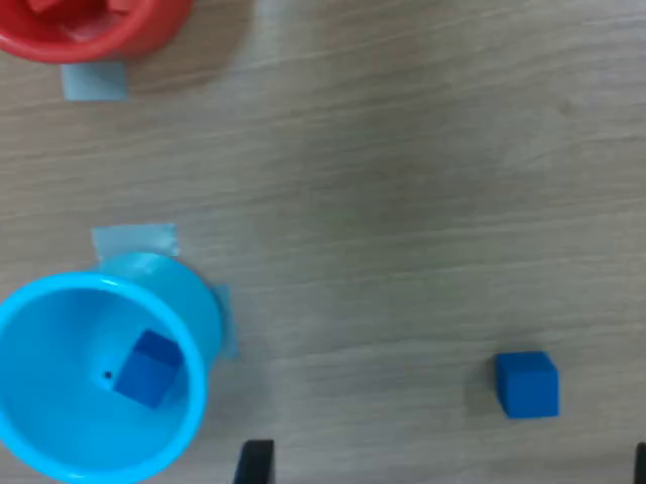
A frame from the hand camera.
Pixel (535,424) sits 34 centimetres from the camera.
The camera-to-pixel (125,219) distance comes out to 33 centimetres.
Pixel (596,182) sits 31 centimetres from the camera.
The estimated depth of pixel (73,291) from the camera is 31 centimetres.
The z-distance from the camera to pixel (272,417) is 35 centimetres.
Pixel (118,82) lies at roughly 31 centimetres from the camera.
